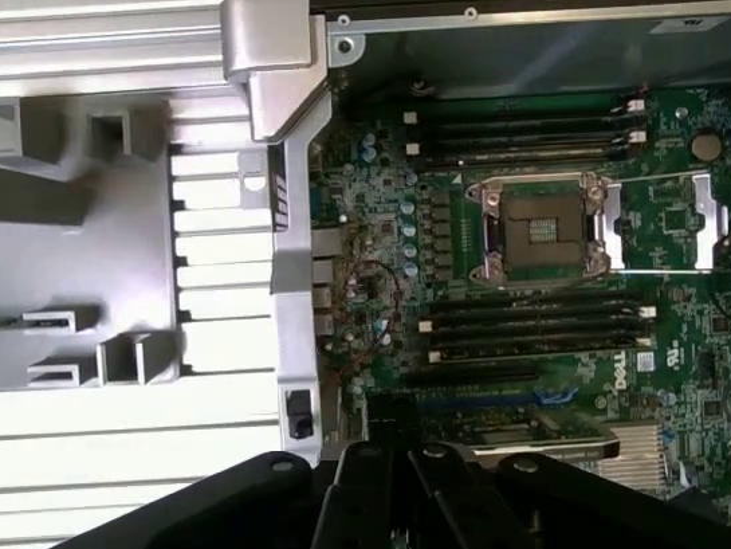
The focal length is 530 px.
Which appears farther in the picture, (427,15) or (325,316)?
(325,316)

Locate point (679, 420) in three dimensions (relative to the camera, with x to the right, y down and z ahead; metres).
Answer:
(0.218, 0.102, 0.376)

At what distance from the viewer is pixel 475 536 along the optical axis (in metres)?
0.079

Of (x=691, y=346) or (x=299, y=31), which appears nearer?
(x=299, y=31)

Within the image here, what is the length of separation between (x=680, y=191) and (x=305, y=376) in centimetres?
30.2

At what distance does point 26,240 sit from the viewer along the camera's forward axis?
14.01 inches

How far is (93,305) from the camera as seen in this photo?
36.1cm

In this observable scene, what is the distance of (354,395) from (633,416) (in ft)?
0.637

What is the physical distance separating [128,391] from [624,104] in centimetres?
39.3

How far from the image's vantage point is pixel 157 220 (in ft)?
1.186

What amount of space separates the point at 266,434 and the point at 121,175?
20.9cm

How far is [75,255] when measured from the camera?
14.10 inches

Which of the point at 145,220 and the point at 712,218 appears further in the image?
the point at 145,220

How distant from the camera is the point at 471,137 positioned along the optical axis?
35.6cm

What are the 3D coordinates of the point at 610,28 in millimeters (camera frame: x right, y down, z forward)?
(103, -104, 224)

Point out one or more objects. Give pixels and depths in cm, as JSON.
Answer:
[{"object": "socket", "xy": [545, 223], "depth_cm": 35.9}]

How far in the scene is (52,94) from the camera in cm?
35.6

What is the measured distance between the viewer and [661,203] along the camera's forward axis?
1.203 feet
